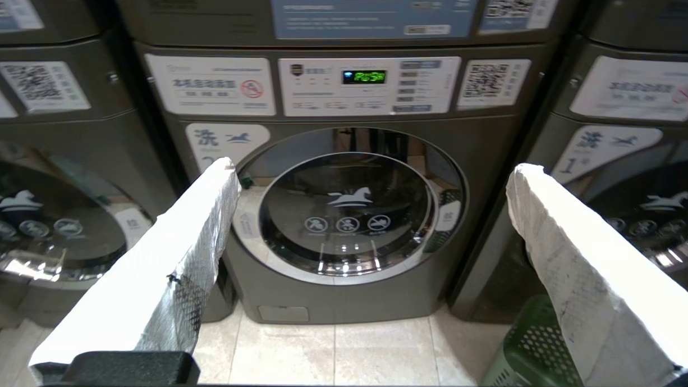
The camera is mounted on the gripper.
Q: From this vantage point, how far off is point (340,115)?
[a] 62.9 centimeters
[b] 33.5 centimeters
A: [a]
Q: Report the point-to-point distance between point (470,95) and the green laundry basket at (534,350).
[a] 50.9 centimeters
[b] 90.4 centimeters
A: [b]
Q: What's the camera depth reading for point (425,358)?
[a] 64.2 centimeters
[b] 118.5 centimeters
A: [b]
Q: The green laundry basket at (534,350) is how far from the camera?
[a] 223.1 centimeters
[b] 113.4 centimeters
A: [b]
